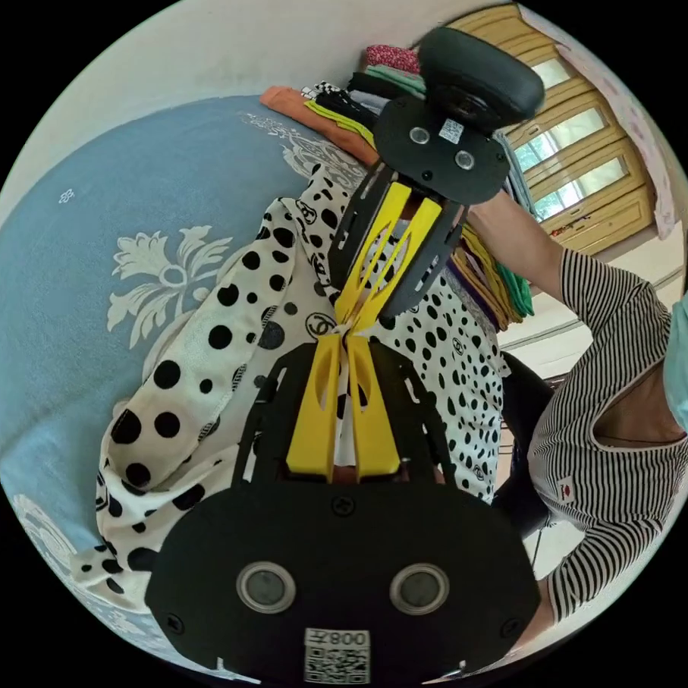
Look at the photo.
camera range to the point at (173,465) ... 0.120m
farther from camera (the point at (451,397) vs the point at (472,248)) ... the point at (472,248)
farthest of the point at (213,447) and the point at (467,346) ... the point at (467,346)
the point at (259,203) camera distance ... 0.252m
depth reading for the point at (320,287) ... 0.274m
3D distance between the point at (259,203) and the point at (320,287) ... 0.155m
